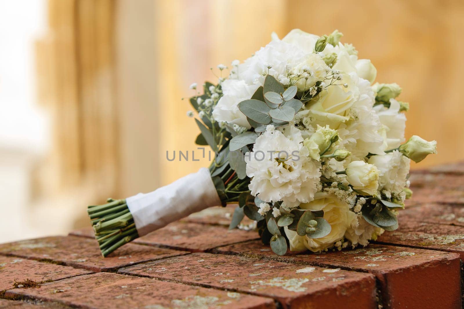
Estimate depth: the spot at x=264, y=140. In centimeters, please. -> Approx. 65.6 cm.
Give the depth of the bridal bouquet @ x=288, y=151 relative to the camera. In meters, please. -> Approx. 0.644 m.
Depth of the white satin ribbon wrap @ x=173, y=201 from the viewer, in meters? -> Approx. 0.742 m.
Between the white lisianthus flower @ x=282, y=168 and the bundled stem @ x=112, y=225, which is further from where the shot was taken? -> The bundled stem.
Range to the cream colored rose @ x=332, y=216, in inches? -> Approx. 26.7 in.
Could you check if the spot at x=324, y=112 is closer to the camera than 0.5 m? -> No.
